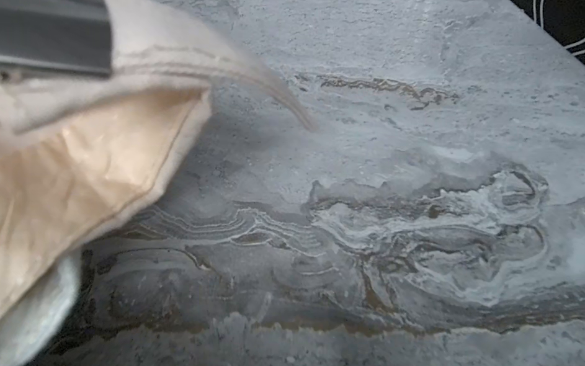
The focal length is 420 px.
From this vantage point, how far off is the point at column 349, row 325 in cm? Digits only. -> 17.0
Which is nearer to us in this shot, the point at column 427, row 61 or the point at column 504, row 329? -> point at column 504, row 329
I'd like the distance from the camera to the point at column 115, row 221. [cm] Digits only. -> 9.8
The point at column 67, row 356 or the point at column 575, row 85: which one is nearer the camera? -> point at column 67, row 356
